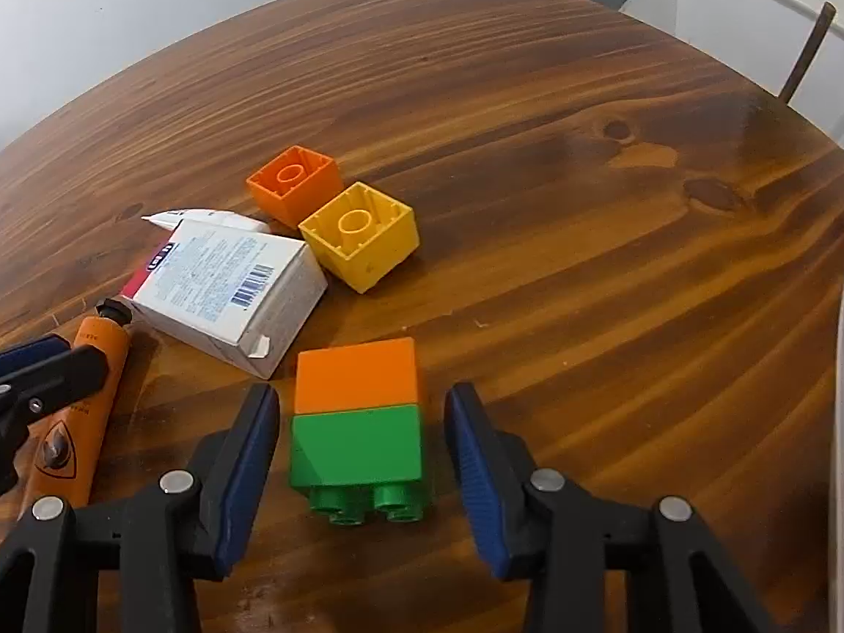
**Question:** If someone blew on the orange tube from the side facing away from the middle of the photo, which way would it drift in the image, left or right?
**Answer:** Right.

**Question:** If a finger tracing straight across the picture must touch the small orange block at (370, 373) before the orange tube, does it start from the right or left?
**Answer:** Right.

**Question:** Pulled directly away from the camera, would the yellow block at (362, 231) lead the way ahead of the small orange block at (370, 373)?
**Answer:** Yes.

